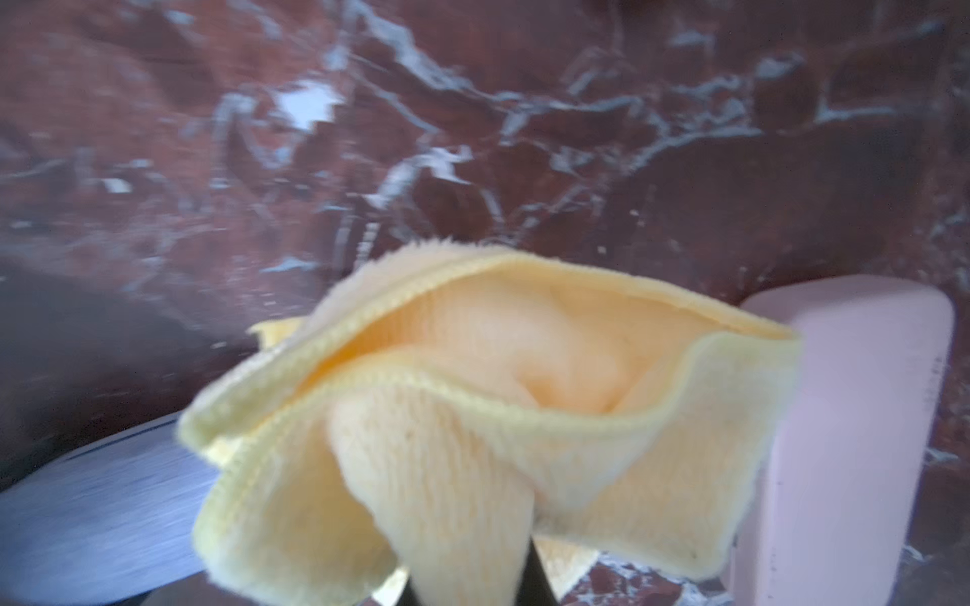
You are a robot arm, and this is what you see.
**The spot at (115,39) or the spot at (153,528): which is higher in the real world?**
The spot at (153,528)

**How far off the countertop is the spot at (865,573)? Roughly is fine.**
3 cm

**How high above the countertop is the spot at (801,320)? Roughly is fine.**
3 cm

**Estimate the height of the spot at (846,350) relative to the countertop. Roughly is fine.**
3 cm

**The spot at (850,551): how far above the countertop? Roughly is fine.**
3 cm

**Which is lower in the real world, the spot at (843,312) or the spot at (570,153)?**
The spot at (570,153)

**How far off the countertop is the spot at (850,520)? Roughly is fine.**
3 cm

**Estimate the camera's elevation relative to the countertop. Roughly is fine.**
14 cm

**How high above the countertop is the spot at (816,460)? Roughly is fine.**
3 cm

